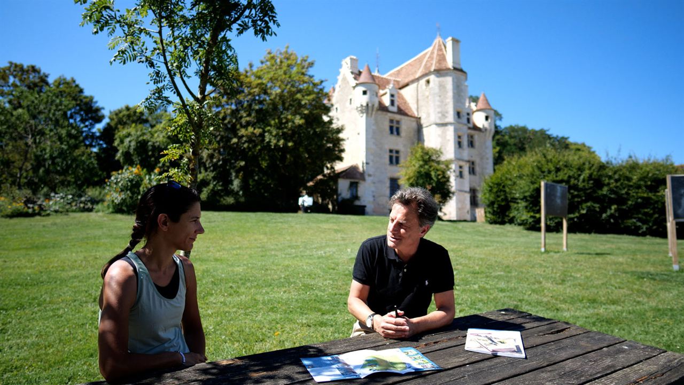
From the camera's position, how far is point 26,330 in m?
5.42

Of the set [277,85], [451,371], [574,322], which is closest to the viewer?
[451,371]

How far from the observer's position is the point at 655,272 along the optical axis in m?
10.5

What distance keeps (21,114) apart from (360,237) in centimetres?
3029

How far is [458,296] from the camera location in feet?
24.3

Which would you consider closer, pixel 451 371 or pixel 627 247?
pixel 451 371

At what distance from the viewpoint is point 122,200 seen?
22.2 meters

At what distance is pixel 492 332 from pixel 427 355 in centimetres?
70

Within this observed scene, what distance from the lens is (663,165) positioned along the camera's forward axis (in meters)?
27.5

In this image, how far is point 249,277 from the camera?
28.5ft

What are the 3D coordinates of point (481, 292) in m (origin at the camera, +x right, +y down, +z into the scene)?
(2.69, 1.94, 7.75)

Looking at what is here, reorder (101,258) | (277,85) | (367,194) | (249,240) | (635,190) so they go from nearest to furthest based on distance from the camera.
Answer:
(101,258) < (249,240) < (635,190) < (277,85) < (367,194)

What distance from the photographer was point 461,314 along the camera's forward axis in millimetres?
6320

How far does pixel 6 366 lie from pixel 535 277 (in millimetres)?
9576

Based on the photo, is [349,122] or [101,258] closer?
[101,258]

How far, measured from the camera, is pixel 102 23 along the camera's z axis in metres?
3.64

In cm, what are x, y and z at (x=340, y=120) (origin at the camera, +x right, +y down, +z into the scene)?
(-21, -821, 4581)

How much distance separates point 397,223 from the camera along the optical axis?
3307mm

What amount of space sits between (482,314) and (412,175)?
102ft

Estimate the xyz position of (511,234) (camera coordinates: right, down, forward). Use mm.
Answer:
(10078, 2492, 23812)

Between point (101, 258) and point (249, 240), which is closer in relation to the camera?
point (101, 258)

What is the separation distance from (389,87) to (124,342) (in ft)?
139

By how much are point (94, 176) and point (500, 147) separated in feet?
193
